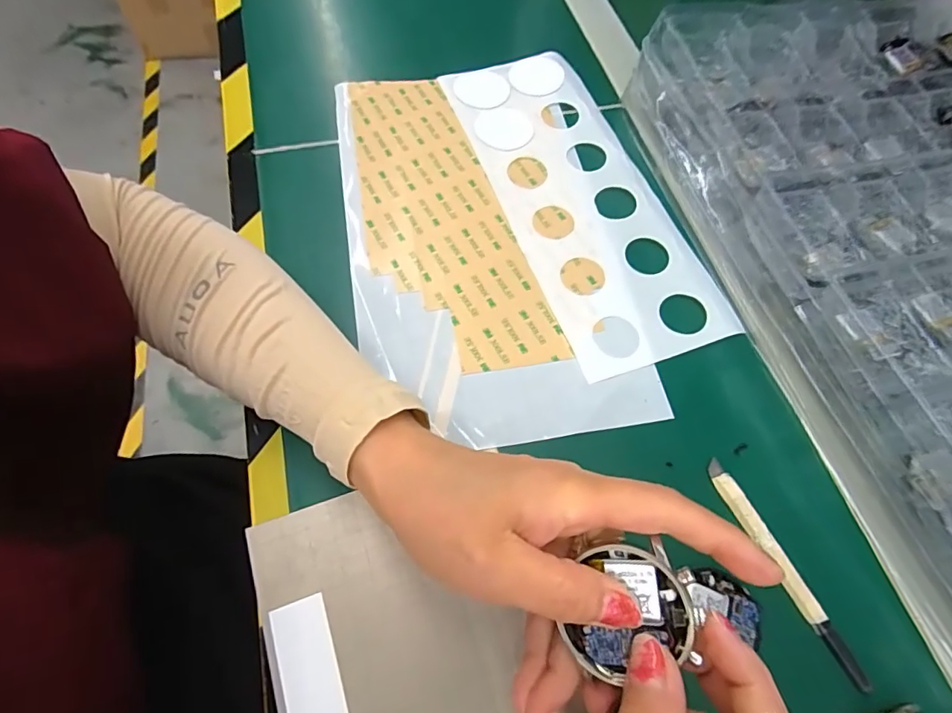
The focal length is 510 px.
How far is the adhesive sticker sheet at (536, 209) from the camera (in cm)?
35.2
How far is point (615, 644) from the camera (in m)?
0.172
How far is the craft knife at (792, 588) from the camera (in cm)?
25.3
